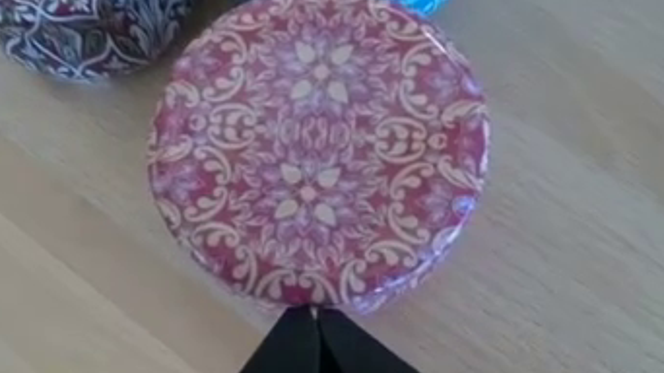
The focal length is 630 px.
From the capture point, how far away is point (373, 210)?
0.368 ft

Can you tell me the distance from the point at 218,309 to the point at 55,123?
15.0 centimetres

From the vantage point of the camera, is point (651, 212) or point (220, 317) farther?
point (220, 317)

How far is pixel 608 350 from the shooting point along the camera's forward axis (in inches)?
5.40

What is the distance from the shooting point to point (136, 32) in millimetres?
139

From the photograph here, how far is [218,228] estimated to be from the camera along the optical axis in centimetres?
11.3

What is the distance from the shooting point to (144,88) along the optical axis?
0.160m

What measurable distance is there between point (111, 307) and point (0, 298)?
0.058m

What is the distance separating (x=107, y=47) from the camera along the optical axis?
0.138m

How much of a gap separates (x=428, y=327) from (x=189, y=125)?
0.068 m

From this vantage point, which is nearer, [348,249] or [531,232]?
[348,249]

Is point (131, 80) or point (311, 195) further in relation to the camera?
point (131, 80)

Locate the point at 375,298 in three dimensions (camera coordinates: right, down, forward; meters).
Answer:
(0.007, 0.019, 0.111)

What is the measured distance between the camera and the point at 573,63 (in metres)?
0.157

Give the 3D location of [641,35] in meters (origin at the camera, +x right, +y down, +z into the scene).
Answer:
(0.071, -0.035, 0.158)

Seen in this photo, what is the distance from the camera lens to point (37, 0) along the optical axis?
4.91 inches

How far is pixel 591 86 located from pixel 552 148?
1.8cm
